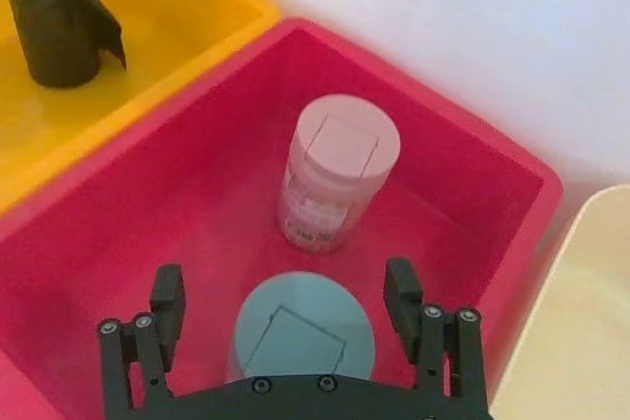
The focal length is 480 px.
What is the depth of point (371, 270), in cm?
27.5
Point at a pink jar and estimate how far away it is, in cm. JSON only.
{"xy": [337, 172], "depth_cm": 21.3}
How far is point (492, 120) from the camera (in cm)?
29.0
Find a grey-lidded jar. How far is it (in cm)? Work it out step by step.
Location: (302, 336)
Edges: (237, 323), (370, 326)
Size in the image = √((370 − 237)² + (326 − 323)²) = 133 px
True size ≈ 4.8 cm
Depth = focal length × true size / size in the image = 480 × 4.8 / 133 = 17.3 cm
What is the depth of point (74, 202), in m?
0.21
